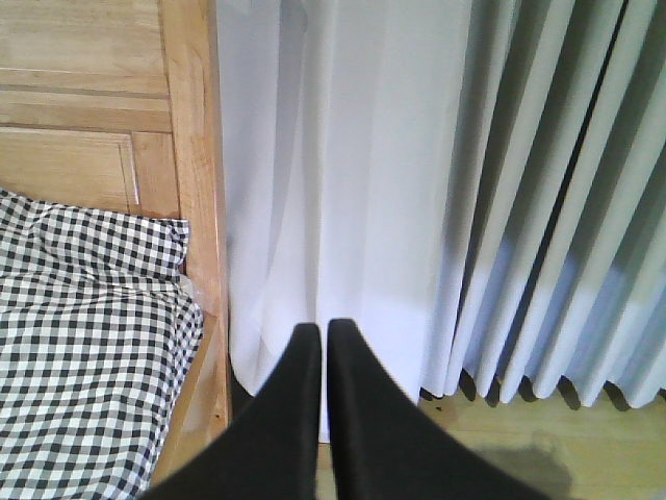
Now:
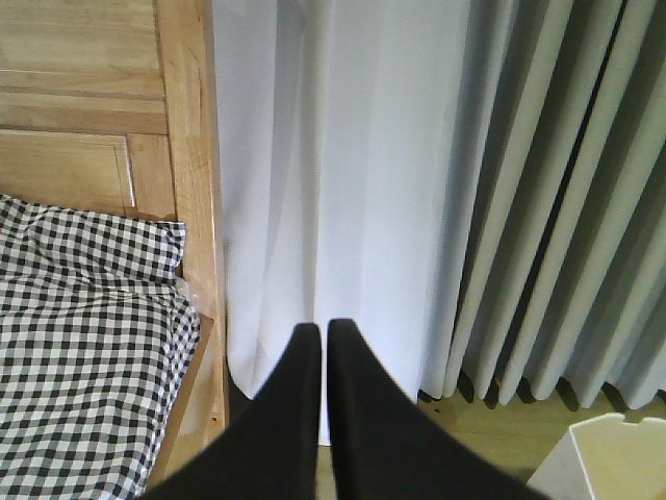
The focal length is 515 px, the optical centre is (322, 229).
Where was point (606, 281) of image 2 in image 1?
[607, 280]
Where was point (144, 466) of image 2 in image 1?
[148, 460]
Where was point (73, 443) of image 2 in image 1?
[78, 437]
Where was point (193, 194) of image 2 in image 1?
[196, 192]
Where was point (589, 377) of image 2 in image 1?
[590, 376]
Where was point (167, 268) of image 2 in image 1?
[170, 265]
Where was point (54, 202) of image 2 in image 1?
[59, 200]
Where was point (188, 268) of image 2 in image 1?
[192, 265]
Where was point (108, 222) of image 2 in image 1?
[113, 219]
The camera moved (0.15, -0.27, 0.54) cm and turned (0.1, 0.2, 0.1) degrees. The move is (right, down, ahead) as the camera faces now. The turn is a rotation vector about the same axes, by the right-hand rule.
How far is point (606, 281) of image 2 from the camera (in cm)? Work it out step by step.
In image 1: (607, 280)
Lens distortion: small
Corrected for the turn = (607, 280) rotated by (-0.1, -0.2, -0.1) degrees = (605, 280)
Parallax in x = 605 - 606 = -1 px, too small to triangulate
Estimated depth: about 120.3 cm
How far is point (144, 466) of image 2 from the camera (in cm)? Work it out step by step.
In image 1: (148, 460)
Lens distortion: small
Corrected for the turn = (148, 460) rotated by (-0.1, -0.2, -0.1) degrees = (146, 462)
Parallax in y = 462 - 466 = -4 px, too small to triangulate
Estimated depth: about 58.2 cm
